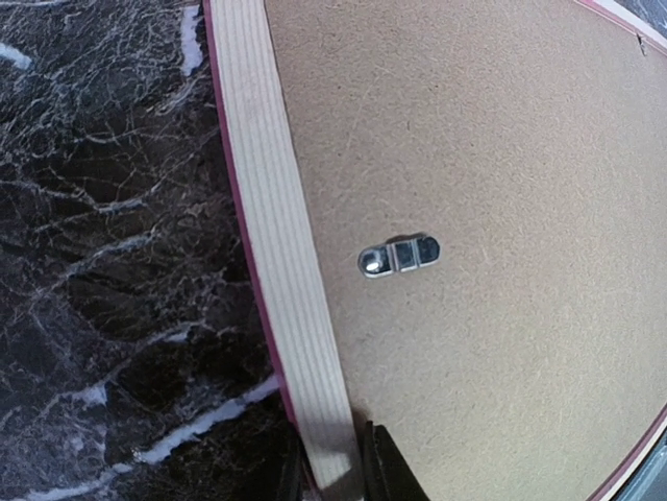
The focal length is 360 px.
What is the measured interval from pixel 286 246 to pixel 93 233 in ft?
0.175

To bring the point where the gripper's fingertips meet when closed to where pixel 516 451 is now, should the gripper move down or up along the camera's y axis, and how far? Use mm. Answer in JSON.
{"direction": "down", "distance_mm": 29}

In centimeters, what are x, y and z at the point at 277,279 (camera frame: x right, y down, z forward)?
(-1.2, 0.7, 8.8)

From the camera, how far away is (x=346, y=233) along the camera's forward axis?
0.314ft

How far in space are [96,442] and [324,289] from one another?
3.30 inches

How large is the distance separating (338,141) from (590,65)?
157 millimetres

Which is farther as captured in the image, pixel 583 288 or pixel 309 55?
pixel 583 288

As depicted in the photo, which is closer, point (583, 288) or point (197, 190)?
point (197, 190)

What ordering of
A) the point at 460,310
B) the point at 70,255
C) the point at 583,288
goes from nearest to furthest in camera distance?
the point at 70,255 < the point at 460,310 < the point at 583,288

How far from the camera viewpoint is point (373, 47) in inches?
3.85

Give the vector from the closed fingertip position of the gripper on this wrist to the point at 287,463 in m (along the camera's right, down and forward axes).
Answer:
(-0.011, -0.005, -0.020)

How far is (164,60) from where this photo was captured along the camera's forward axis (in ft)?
0.285

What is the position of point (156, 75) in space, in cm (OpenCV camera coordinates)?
(-4.8, -5.0, 8.6)

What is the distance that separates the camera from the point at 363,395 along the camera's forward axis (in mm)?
97

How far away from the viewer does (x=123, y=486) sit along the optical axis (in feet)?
0.274

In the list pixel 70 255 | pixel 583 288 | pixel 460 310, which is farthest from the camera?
pixel 583 288

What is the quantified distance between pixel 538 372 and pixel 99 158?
0.167 meters

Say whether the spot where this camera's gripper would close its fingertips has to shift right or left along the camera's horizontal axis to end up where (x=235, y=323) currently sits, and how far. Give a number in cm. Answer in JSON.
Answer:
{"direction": "left", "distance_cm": 2.7}

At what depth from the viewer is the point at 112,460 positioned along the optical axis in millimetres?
83

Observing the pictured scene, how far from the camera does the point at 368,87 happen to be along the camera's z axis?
97mm

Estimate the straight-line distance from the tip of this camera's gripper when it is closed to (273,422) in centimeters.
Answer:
1.9

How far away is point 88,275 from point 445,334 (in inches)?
4.16

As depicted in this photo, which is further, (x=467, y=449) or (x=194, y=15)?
(x=467, y=449)

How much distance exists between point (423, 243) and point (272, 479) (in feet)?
0.244

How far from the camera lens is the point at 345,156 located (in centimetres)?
9.5

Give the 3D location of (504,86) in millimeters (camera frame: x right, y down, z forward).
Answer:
(68, -62, 113)

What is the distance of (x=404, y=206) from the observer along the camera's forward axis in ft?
0.330
